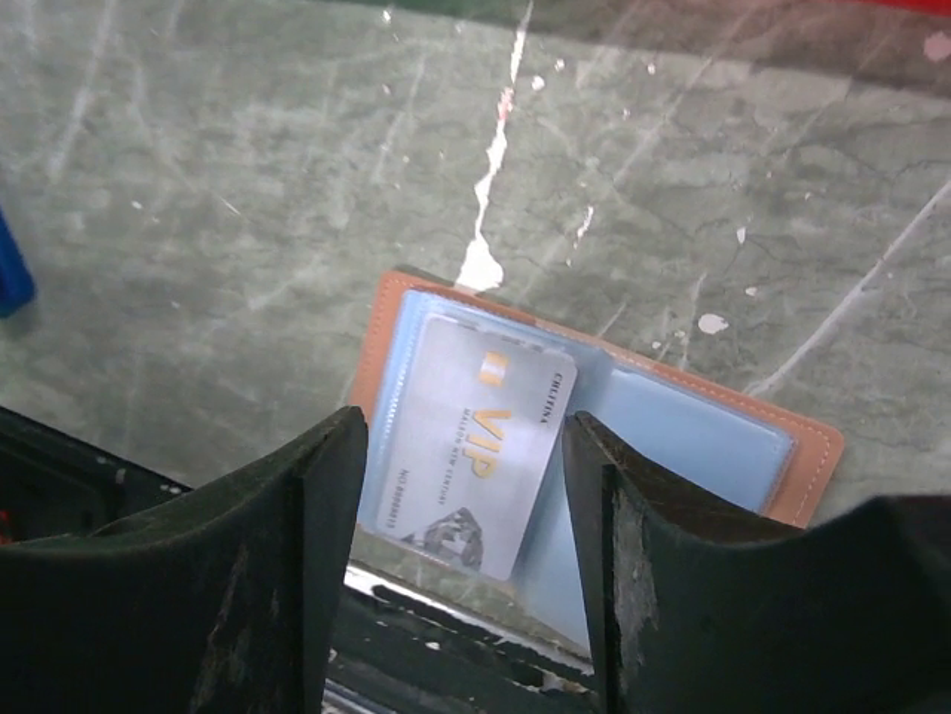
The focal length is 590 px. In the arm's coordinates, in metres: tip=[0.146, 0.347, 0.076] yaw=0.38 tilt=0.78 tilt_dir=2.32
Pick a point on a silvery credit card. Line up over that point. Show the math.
Silvery credit card: pixel (479, 442)
Where the gripper would land: (527, 380)
Gap right in the picture: about -0.017 m
Gap up in the picture: about -0.022 m
Picture right, in the arm's axes = (cos(yaw), sin(yaw)) = (cos(0.38), sin(0.38)) = (0.929, 0.371)
Picture up, in the arm's axes = (-sin(yaw), cos(yaw)) = (-0.371, 0.929)
Move = gap right * picture right + gap up * picture up = -0.017 * (0.929, 0.371) + (-0.022) * (-0.371, 0.929) = (-0.008, -0.027) m
New position = tip + move = (0.146, 0.347) + (-0.008, -0.027) = (0.138, 0.320) m
Distance to move = sqrt((-0.008)^2 + (-0.027)^2) = 0.028 m
Already lined up (within 0.02 m)? 0.028 >= 0.02, so no
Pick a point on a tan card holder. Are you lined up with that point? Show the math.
Tan card holder: pixel (810, 454)
Where the gripper would land: (527, 380)
Gap right in the picture: about 0.089 m
Gap up in the picture: about -0.019 m
Picture right, in the arm's axes = (cos(yaw), sin(yaw)) = (cos(0.38), sin(0.38)) = (0.929, 0.371)
Picture up, in the arm's axes = (-sin(yaw), cos(yaw)) = (-0.371, 0.929)
Move = gap right * picture right + gap up * picture up = 0.089 * (0.929, 0.371) + (-0.019) * (-0.371, 0.929) = (0.090, 0.015) m
New position = tip + move = (0.146, 0.347) + (0.090, 0.015) = (0.236, 0.362) m
Distance to move = sqrt(0.090^2 + 0.015^2) = 0.091 m
Lined up (within 0.02 m)? 0.091 >= 0.02, so no
